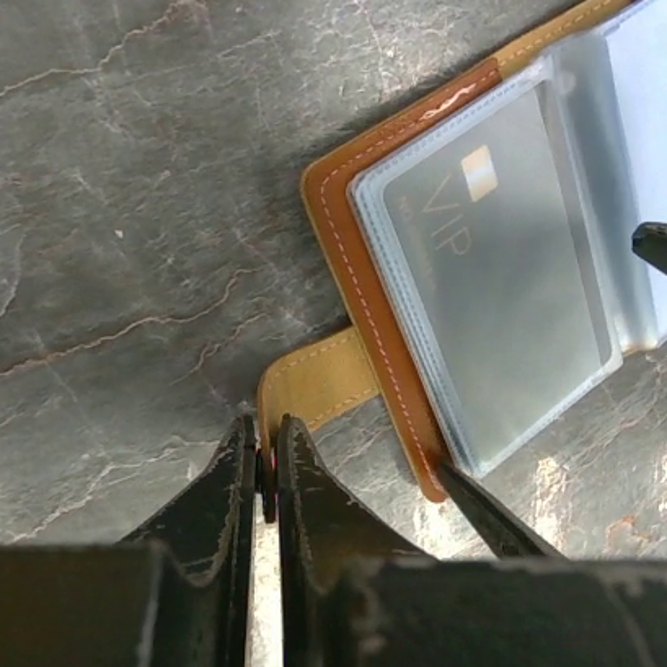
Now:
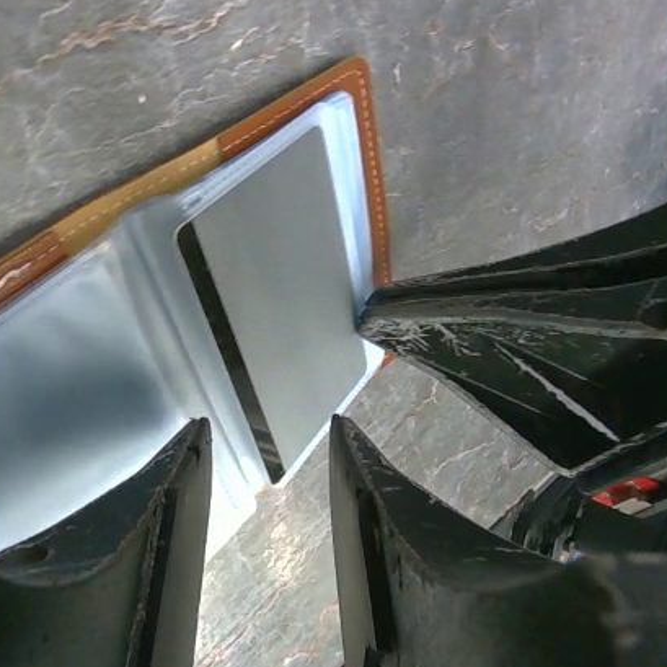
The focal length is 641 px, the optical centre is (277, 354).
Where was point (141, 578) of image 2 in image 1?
on the gripper
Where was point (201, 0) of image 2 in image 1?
out of view
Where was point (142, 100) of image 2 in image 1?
out of view
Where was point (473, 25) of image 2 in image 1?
out of view
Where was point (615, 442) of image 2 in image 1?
out of view
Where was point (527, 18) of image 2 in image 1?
out of view
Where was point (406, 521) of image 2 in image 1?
on the gripper
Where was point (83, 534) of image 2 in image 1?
on the gripper
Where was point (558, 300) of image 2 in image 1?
out of view
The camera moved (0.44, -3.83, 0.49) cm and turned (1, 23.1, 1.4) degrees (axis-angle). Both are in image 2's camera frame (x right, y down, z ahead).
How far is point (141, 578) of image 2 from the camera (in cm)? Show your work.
In image 1: it moves with the camera, so can't triangulate
Depth: about 6.8 cm
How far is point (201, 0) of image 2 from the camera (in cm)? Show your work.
In image 1: out of view, so can't triangulate
Depth: about 13.8 cm
